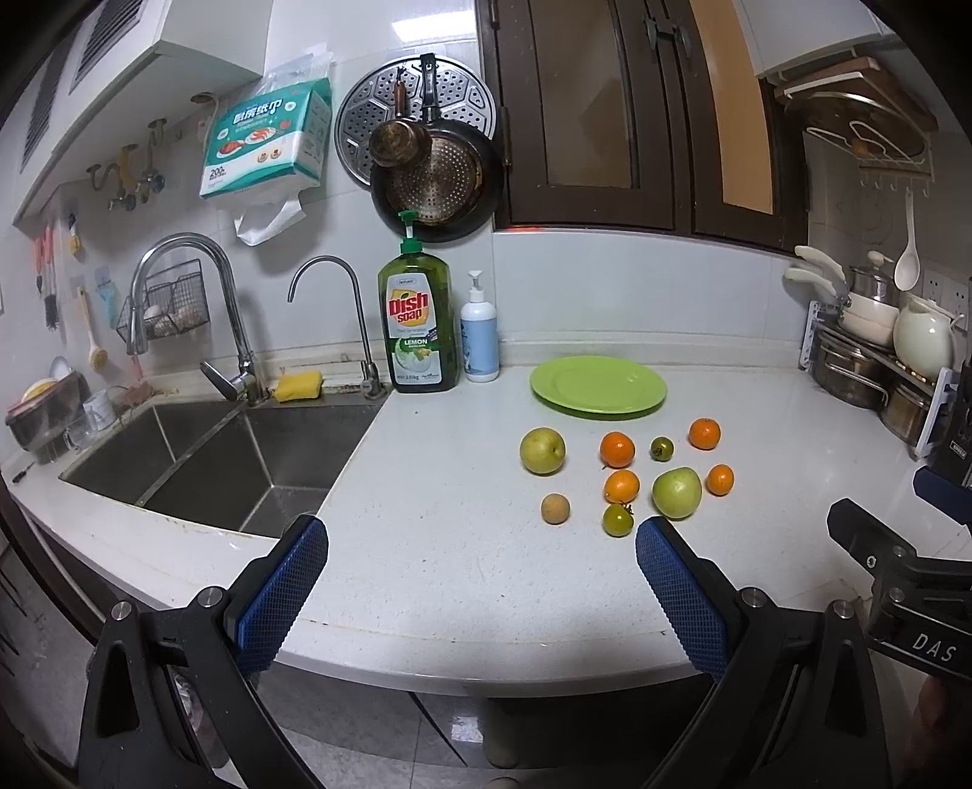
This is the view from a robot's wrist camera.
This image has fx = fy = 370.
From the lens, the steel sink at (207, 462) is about 21.4 inches away.
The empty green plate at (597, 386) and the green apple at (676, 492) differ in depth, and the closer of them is the green apple.
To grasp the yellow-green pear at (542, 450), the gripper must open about 2.0 inches.
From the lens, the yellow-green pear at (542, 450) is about 14.8 inches away.
